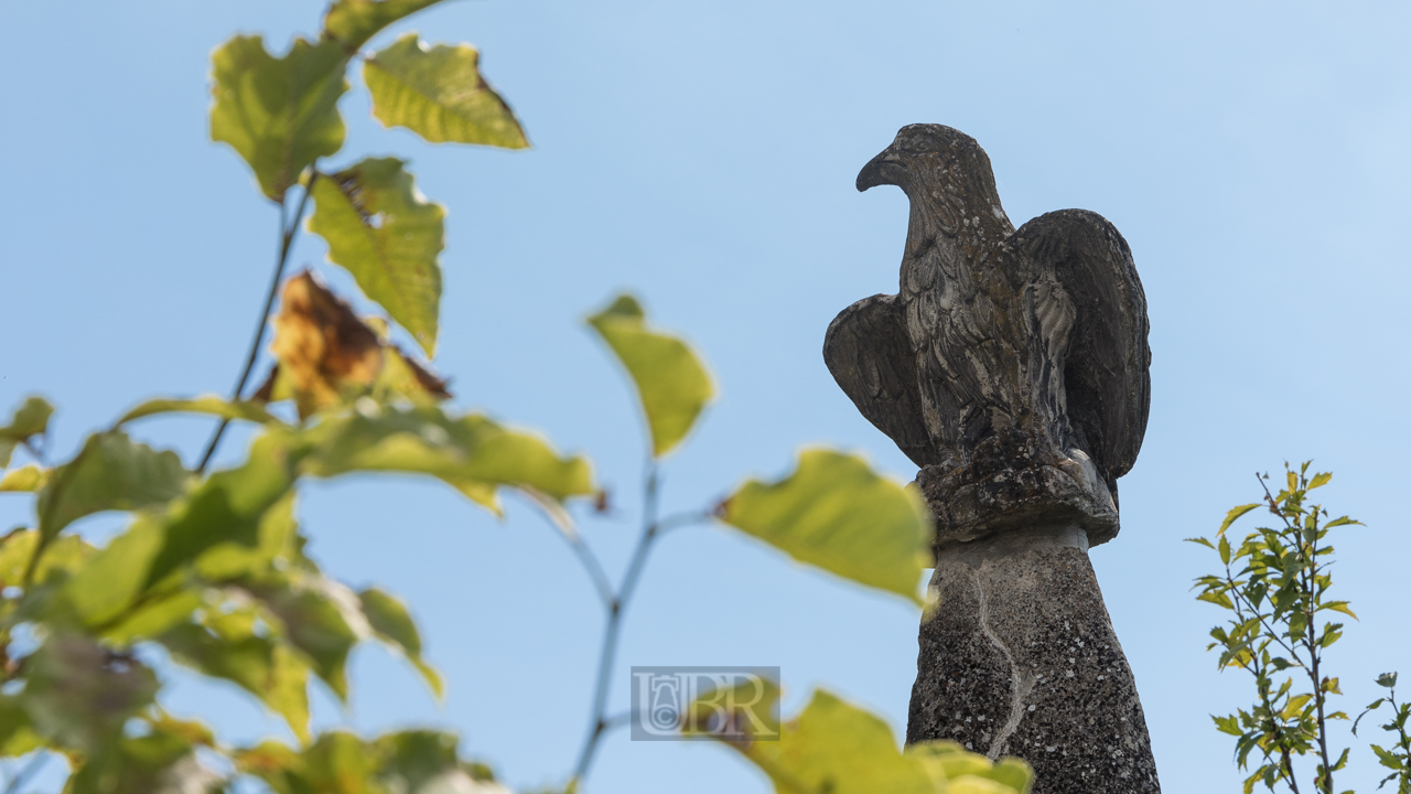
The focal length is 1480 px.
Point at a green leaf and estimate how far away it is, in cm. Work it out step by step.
Location: (442, 450)
Opposite edges: (307, 432), (591, 472)
Apparent size = √((591 - 307)² + (472 - 432)²) = 287 px
Physical size ≈ 8.1 cm
Depth = focal length × physical size / apparent size = 1480 × 8.1 / 287 = 41.8 cm
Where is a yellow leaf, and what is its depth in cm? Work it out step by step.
Location: (840, 521)
Opposite edges: (735, 492), (927, 548)
Apparent size = √((927 - 735)² + (548 - 492)²) = 200 px
Physical size ≈ 5.9 cm
Depth = focal length × physical size / apparent size = 1480 × 5.9 / 200 = 43.7 cm
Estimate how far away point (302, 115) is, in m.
0.50
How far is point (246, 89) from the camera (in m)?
0.50
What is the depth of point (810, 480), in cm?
44.1
